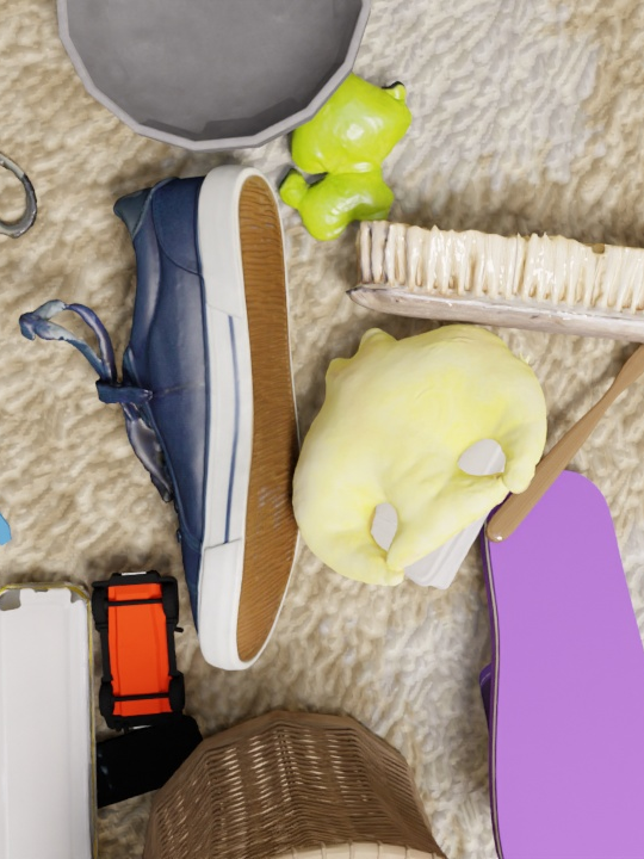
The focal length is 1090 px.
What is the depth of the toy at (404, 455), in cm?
64.1
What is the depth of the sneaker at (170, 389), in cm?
64.7
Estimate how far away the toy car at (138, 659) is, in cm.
67.4
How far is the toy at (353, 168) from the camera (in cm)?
66.4
